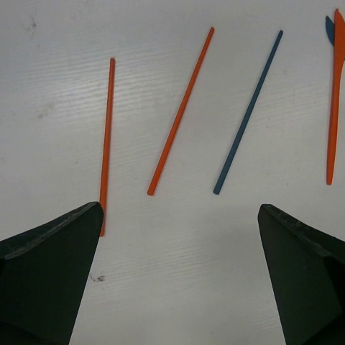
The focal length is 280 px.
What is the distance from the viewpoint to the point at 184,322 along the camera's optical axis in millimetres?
318

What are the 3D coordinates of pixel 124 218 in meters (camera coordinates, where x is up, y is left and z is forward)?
(-0.050, 0.052, 0.308)

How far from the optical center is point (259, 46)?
0.963 feet

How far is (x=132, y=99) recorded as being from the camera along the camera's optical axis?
298 millimetres

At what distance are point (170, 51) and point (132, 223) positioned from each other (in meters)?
0.19

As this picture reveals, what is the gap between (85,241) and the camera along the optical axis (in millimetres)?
130

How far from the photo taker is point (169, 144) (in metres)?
0.30

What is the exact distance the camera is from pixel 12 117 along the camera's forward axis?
299 millimetres

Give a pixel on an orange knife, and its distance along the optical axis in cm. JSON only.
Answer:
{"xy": [335, 93], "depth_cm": 29.5}

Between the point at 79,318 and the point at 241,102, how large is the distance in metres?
0.30

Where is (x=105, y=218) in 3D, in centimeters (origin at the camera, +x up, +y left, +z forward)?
(-5.0, 7.2, 30.8)

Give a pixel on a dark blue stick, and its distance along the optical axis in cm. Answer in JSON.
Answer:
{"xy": [249, 111], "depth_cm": 29.8}

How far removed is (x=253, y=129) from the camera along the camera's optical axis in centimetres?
30.0

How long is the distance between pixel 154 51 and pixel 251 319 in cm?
31.8

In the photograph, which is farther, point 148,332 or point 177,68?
point 148,332

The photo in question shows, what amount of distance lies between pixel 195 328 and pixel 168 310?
3.9cm

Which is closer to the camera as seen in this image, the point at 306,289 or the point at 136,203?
the point at 306,289

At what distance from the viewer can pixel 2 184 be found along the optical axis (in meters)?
0.30
